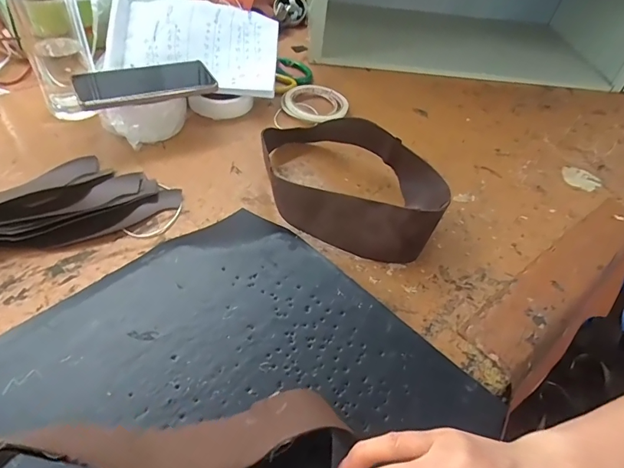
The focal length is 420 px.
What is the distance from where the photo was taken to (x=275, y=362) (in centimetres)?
33.2

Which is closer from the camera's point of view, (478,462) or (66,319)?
(478,462)

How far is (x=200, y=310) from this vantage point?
35.6 centimetres

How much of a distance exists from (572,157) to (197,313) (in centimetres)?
58.2

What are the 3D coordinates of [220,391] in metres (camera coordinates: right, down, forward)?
(-0.068, 0.117, 0.313)

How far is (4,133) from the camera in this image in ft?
1.699

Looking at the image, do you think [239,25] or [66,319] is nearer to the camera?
[66,319]

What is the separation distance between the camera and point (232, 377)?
1.053 ft

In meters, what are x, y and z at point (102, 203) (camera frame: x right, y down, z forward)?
(-0.226, -0.033, 0.453)

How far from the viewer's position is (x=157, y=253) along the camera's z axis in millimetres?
394

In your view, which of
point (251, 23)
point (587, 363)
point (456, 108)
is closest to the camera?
point (251, 23)

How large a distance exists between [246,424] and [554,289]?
34.4 cm

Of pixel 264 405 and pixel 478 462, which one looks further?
pixel 264 405

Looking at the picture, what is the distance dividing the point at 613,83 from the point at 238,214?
767 millimetres

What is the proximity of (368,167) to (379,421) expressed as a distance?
0.318 metres

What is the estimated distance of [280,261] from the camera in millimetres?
400

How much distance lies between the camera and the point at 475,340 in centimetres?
38.4

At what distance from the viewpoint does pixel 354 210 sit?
1.389 feet

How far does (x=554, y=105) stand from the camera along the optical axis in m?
0.725

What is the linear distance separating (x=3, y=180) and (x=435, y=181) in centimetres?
48.0

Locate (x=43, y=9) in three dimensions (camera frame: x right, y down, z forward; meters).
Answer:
(-0.319, -0.268, 0.500)

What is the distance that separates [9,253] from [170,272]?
0.159 meters

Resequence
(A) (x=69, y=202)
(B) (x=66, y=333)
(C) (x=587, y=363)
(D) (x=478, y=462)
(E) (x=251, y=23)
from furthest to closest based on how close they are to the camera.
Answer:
(C) (x=587, y=363) → (E) (x=251, y=23) → (A) (x=69, y=202) → (B) (x=66, y=333) → (D) (x=478, y=462)
